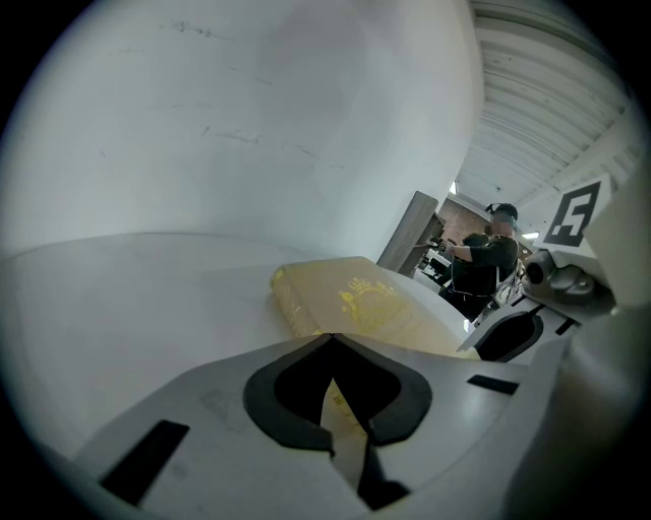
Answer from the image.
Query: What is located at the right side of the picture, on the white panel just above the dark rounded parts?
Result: It is a black-and-white square marker pattern.
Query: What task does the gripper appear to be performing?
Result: The gripper appears to be reaching toward a book to grasp or move it.
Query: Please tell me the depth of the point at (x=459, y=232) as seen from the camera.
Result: 361.5 cm.
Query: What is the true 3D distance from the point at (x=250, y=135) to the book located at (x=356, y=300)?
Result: 29.0 cm.
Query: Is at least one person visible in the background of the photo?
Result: Yes, a person is visible in the background.
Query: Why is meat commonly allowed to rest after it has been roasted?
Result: Resting allows the juices to redistribute, so that the meat remains moist when it is carved.
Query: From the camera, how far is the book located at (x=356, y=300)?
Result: 15.8 cm.
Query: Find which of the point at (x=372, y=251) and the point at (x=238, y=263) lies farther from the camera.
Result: The point at (x=372, y=251).
